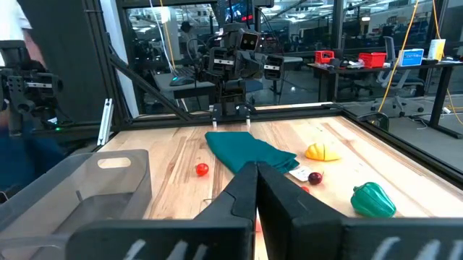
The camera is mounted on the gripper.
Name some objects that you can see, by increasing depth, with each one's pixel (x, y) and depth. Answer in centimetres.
1. green bell pepper: [369, 199]; 32.1 cm
2. clear plastic bin: [38, 222]; 32.4 cm
3. white paper card: [302, 173]; 44.6 cm
4. red cherry tomato: [202, 169]; 46.7 cm
5. yellow toy fruit: [316, 151]; 50.4 cm
6. teal cloth: [234, 149]; 54.9 cm
7. red box: [373, 60]; 240.4 cm
8. blue and white box: [412, 57]; 242.1 cm
9. red box: [321, 56]; 282.9 cm
10. gray office chair: [400, 80]; 334.4 cm

